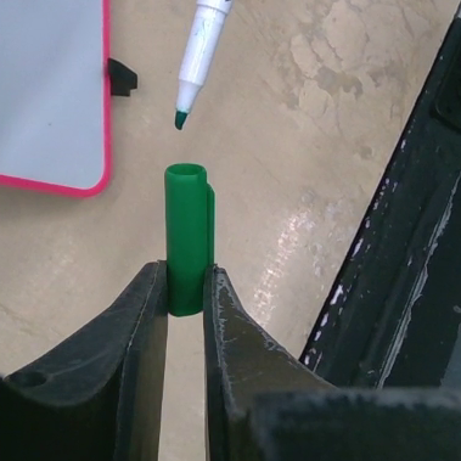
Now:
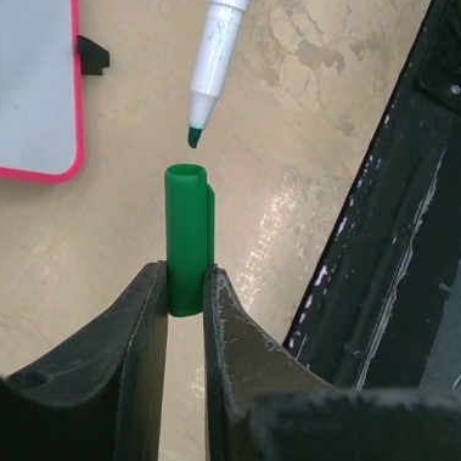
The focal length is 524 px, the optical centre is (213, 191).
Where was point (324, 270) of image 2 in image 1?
[339, 290]
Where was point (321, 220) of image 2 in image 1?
[338, 241]
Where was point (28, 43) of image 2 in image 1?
[63, 64]
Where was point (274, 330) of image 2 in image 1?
[289, 345]
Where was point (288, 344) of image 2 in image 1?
[304, 361]
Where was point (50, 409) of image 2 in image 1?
on the gripper
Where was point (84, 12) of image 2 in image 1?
[115, 37]
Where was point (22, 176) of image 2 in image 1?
[53, 190]
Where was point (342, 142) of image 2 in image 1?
[359, 166]
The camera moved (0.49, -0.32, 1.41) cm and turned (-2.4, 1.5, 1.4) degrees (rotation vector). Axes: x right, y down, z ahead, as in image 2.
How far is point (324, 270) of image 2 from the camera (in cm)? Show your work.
Match in image 1: (339, 290)
Lens distortion: small
Without the rotation = (339, 290) rotated by (2.4, -1.5, -1.4) degrees = (326, 264)
Shift in y = 264 - 270 = -6 px, too small to triangulate
Depth: about 41.2 cm
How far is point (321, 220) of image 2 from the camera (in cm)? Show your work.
Match in image 1: (338, 241)
Lens distortion: small
Without the rotation = (338, 241) rotated by (2.4, -1.5, -1.4) degrees = (324, 216)
Shift in y = 216 - 220 = -4 px, too small to triangulate
Depth: about 42.5 cm
